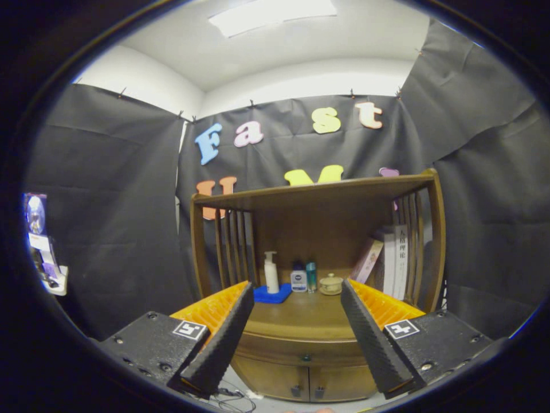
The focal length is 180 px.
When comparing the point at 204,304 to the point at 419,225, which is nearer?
the point at 204,304

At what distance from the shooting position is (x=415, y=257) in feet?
1.186

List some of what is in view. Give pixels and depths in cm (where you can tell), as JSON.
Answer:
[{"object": "wooden top shelf", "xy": [315, 191], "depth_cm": 37.1}, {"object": "white pump bottle", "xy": [271, 272], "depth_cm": 61.8}, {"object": "ceiling light panel", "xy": [272, 14]}, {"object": "lidded cream jar", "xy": [330, 284], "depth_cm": 54.6}, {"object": "blue cloth", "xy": [277, 297], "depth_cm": 56.3}, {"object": "slatted side rail", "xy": [417, 246], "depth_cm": 35.8}]

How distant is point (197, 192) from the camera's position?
1263mm

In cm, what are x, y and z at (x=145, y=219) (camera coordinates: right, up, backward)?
(-84.6, -9.4, -97.2)

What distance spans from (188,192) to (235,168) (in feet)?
1.338

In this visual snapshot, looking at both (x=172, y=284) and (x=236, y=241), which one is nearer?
(x=236, y=241)

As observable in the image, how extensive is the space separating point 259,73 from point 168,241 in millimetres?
2216

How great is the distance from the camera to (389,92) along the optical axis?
3.305 ft

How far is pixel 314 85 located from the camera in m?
1.291

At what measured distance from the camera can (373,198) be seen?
0.489m

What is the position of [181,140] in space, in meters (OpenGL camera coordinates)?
(-0.842, 0.656, -1.382)

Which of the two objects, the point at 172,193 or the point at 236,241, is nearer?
the point at 236,241

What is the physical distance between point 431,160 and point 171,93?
263.1 centimetres

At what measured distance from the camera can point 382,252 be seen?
44.6cm

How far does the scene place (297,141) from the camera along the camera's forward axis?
1.101 m

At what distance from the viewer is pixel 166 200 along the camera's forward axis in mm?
1141

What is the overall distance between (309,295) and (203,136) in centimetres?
144.5
